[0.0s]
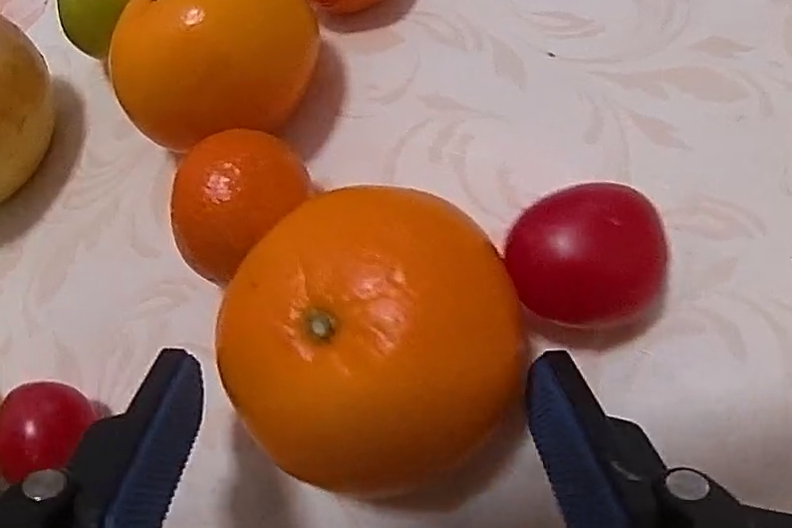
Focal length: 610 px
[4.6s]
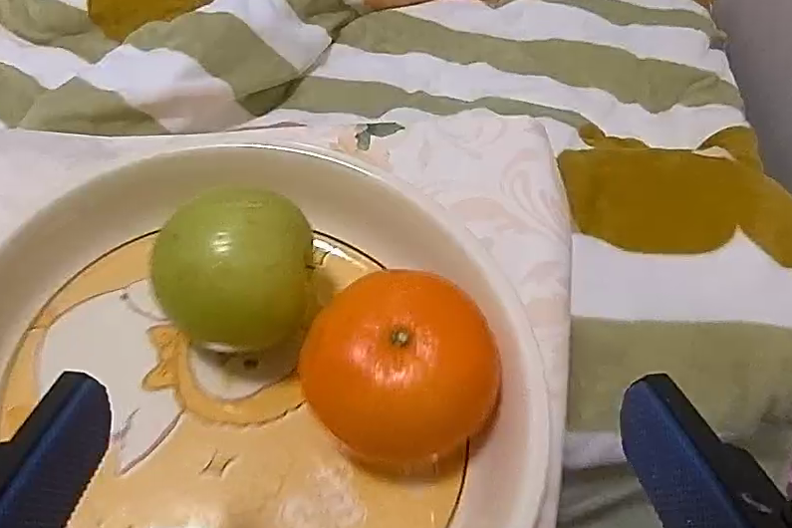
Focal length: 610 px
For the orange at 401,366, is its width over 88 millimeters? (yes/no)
No.
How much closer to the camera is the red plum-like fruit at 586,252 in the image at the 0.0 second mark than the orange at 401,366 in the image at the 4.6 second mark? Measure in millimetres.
48 millimeters.
